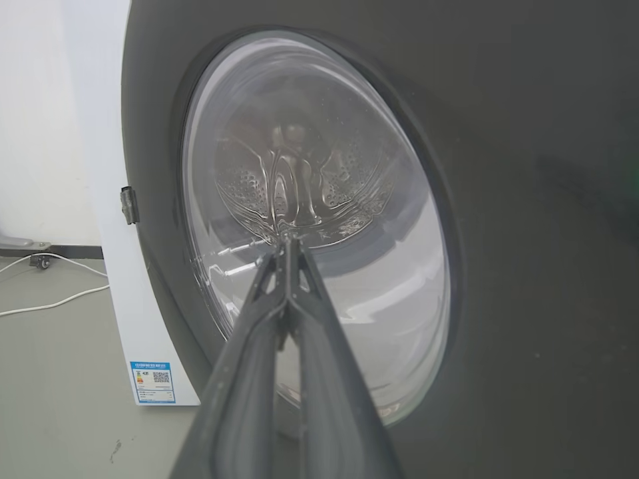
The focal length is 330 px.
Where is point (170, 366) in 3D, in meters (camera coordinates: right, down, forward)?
(-0.265, 0.226, 0.564)

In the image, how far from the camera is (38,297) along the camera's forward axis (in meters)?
0.891

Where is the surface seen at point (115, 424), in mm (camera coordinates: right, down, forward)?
(-390, 357, 595)

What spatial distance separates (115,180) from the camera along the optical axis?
40.3 centimetres

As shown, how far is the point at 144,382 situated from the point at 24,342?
1.448 feet

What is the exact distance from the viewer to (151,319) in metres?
0.512

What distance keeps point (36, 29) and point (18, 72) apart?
132 millimetres

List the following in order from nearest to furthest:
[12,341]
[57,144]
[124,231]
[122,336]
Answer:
1. [124,231]
2. [122,336]
3. [12,341]
4. [57,144]

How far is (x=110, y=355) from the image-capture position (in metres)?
0.738

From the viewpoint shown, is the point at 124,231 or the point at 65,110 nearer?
the point at 124,231

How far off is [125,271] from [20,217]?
2.865 ft

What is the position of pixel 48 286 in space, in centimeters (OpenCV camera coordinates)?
(-84.0, 14.7, 93.9)

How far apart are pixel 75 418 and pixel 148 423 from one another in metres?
0.145

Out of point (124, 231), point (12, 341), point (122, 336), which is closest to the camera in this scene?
point (124, 231)

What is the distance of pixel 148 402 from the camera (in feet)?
1.984

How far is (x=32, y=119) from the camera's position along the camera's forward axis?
85.1cm

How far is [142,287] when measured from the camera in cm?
48.3

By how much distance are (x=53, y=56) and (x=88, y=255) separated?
632mm

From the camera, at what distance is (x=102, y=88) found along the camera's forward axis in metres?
0.356

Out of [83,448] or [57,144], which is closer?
[83,448]

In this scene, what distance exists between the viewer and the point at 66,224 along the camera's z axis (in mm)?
1020

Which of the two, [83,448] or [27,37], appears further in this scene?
[27,37]

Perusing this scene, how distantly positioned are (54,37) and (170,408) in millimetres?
953
